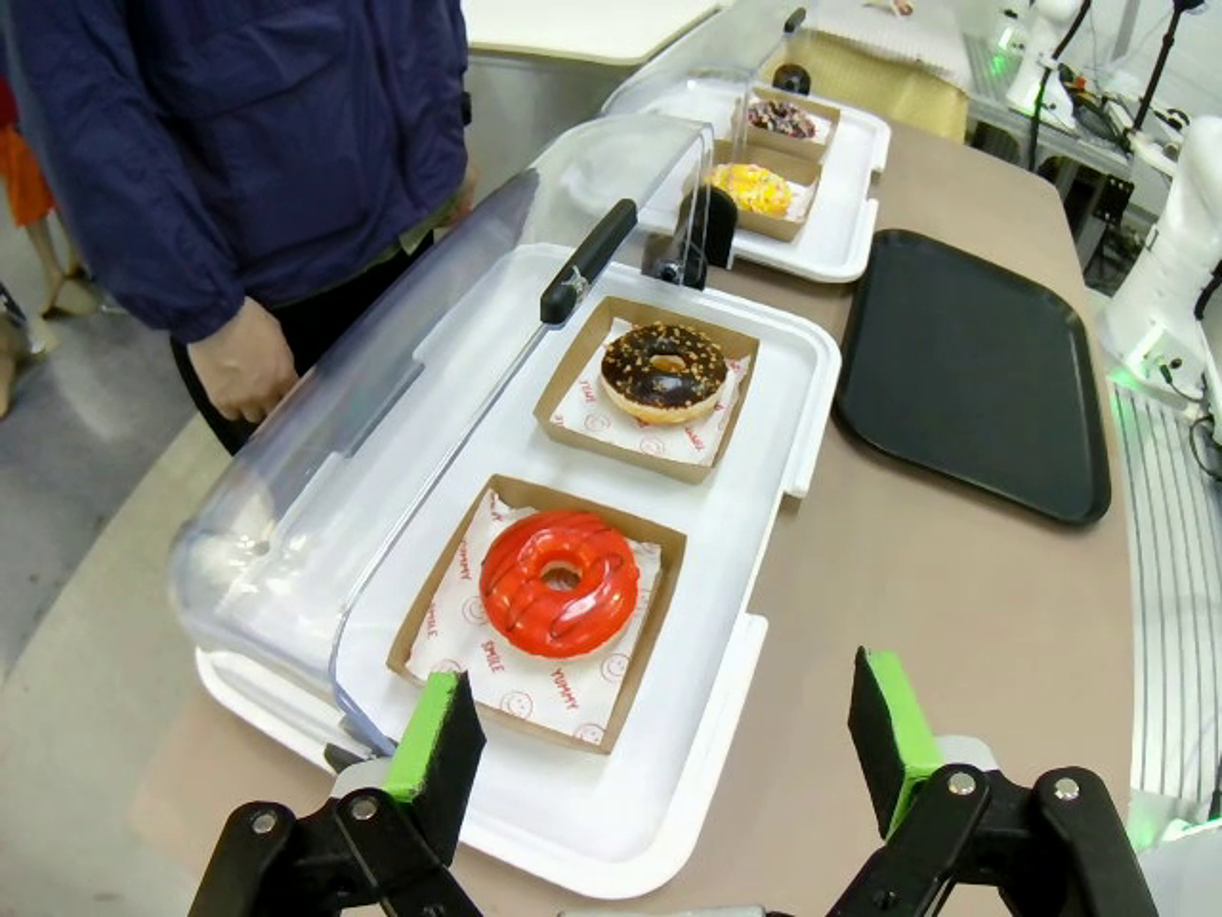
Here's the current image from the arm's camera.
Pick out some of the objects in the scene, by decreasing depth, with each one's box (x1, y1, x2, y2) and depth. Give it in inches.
dark sprinkled donut: [747, 99, 815, 139], 31.5 in
cardboard food tray: [733, 86, 840, 162], 30.8 in
cardboard food tray: [714, 141, 821, 243], 29.9 in
yellow donut: [712, 164, 792, 218], 26.5 in
white plastic tray: [643, 80, 892, 283], 26.3 in
chocolate donut: [601, 323, 727, 424], 19.7 in
cardboard food tray: [386, 476, 685, 755], 17.0 in
red glazed donut: [479, 510, 640, 659], 15.6 in
white plastic tray: [332, 246, 840, 898], 13.1 in
clear plastic cover: [170, 115, 712, 697], 9.1 in

